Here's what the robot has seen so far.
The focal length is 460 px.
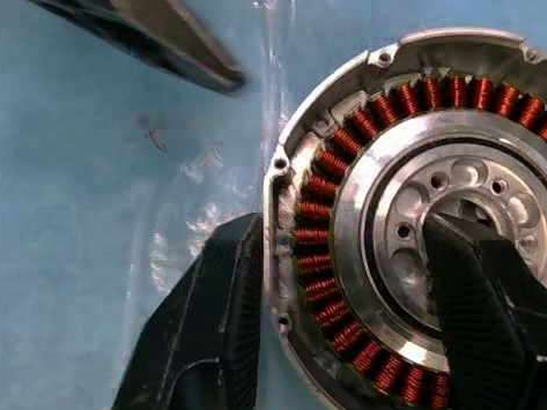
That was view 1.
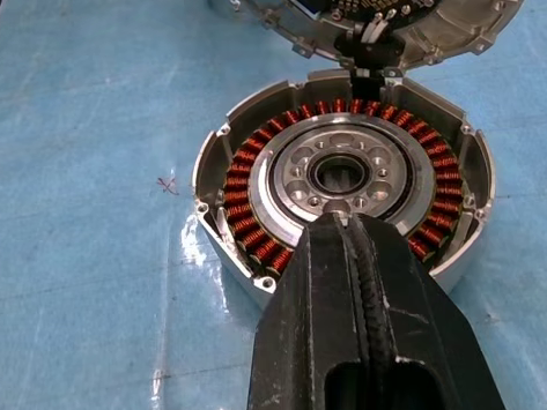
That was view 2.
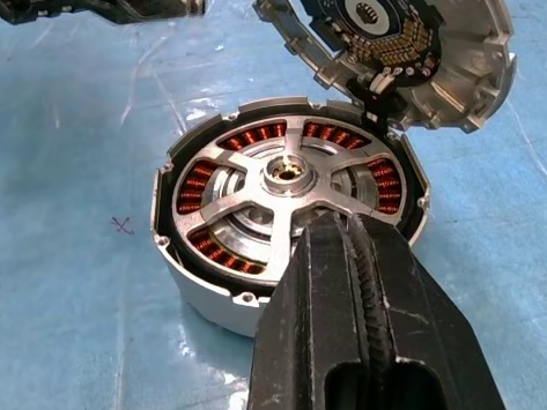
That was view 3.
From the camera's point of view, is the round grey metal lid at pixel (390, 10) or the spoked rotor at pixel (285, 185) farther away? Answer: The spoked rotor, by depth.
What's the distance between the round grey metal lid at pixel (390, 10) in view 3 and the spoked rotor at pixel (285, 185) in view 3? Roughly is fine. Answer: Somewhere around 6 centimetres.
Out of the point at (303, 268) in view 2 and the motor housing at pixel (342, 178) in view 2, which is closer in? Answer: Closer: the point at (303, 268) in view 2
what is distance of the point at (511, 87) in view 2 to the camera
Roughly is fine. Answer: 20 centimetres from the camera.
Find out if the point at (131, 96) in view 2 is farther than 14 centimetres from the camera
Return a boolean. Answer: True
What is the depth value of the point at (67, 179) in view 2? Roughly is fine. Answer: 21 centimetres or so.
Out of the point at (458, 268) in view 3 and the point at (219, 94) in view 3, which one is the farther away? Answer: The point at (219, 94) in view 3 is more distant.
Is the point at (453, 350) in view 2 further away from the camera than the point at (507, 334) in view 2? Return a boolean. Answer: False
